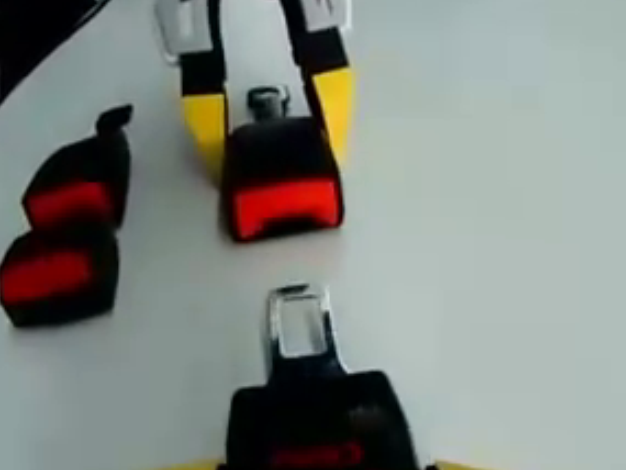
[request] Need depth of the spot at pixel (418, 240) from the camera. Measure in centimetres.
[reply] Close to 20.0cm.
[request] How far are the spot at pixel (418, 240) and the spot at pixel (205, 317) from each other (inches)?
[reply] Best guess: 3.8in.
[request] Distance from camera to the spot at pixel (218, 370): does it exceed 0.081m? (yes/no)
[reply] yes
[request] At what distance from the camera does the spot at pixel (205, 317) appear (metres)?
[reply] The camera is 0.176m from the spot at pixel (205, 317).
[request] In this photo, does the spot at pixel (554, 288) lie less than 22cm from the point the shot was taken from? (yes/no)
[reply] yes
